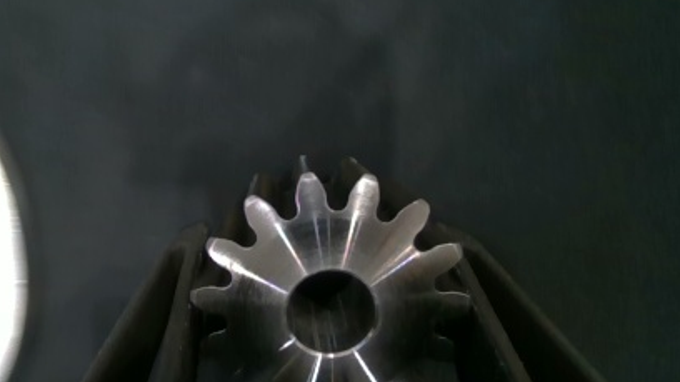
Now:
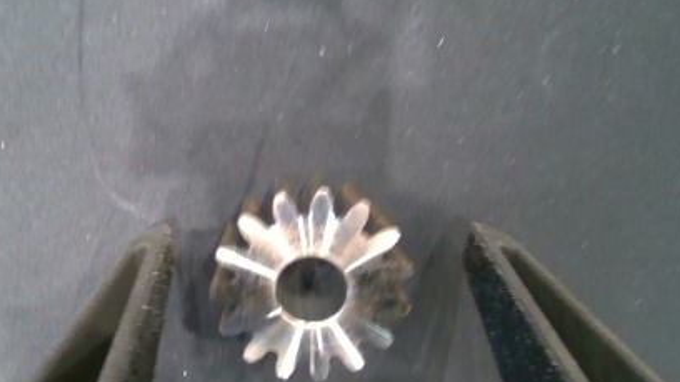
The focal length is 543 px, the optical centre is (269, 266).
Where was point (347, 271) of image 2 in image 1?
moved
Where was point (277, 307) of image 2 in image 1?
moved
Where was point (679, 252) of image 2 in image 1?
out of view
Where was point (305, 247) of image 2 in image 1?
moved
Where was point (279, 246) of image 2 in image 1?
moved
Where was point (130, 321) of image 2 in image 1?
on the gripper
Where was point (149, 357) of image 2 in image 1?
on the gripper
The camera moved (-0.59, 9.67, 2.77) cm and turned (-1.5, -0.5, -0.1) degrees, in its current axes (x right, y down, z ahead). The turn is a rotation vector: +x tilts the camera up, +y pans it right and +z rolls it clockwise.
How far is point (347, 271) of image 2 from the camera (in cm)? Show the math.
In image 1: it moved, so can't triangulate
Depth by eye: about 11.0 cm
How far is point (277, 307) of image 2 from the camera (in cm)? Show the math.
In image 1: it moved, so can't triangulate
Depth by eye: about 11.2 cm
